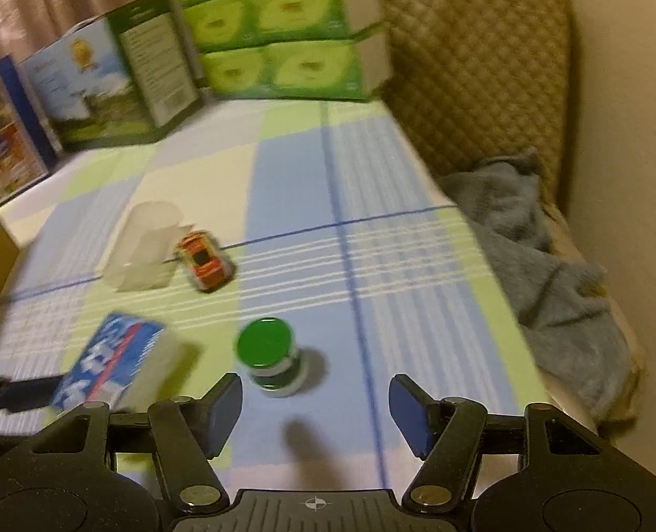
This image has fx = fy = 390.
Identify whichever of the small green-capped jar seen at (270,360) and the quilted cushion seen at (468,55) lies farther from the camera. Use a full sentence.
In this photo, of the small green-capped jar seen at (270,360) and the quilted cushion seen at (468,55), the more distant one is the quilted cushion.
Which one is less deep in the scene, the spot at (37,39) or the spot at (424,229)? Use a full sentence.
Of the spot at (37,39) and the spot at (424,229), the shallower in depth is the spot at (424,229).
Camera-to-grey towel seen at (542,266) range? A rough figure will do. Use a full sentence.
The grey towel seen at (542,266) lies at roughly 53 cm from the camera.
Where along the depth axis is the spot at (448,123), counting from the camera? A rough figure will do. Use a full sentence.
The range from the camera to the spot at (448,123) is 65 cm.
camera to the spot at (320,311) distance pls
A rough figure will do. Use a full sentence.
The spot at (320,311) has a depth from the camera of 24 cm.
